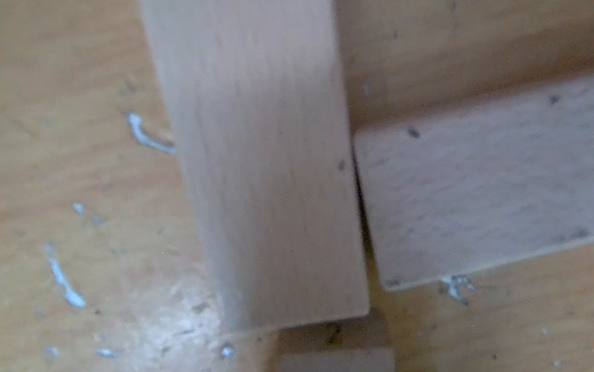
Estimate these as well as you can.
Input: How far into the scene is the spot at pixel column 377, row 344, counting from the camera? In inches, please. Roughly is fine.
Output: 3 in.
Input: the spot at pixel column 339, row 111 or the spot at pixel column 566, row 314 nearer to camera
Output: The spot at pixel column 339, row 111.
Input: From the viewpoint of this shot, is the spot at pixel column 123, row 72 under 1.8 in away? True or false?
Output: False.
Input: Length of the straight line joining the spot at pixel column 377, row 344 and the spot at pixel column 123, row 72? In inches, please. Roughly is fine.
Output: 3 in.
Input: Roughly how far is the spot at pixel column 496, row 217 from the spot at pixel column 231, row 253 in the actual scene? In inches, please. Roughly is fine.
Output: 2 in.
